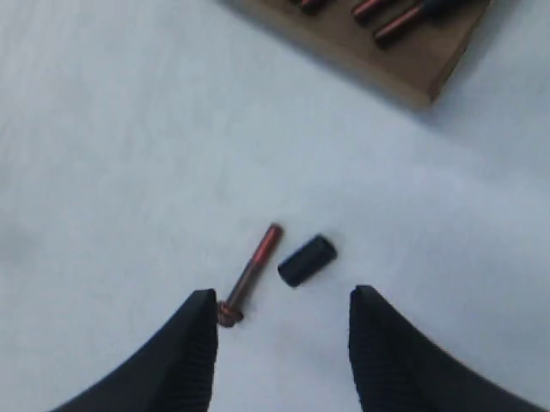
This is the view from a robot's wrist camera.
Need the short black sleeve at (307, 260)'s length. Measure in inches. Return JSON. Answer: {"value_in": 1.5}
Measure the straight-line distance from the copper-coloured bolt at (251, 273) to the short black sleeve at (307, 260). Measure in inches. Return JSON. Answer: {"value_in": 1.5}
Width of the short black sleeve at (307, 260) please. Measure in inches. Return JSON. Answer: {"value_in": 0.7}
